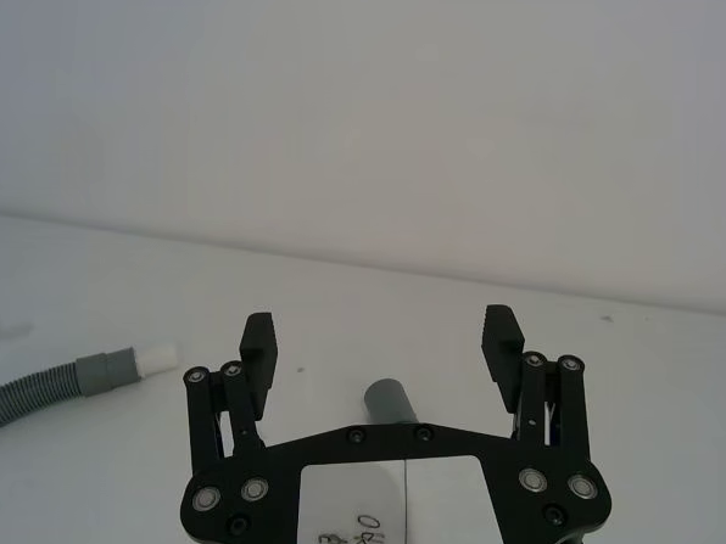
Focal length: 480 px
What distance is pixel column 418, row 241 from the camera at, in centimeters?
46.7 centimeters

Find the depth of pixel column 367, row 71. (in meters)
0.387 meters

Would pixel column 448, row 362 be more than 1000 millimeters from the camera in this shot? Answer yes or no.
no

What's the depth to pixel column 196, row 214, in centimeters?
49.9 centimeters

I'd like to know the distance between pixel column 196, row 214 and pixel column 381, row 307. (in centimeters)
22.1 centimeters

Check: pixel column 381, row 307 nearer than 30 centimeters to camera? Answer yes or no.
no

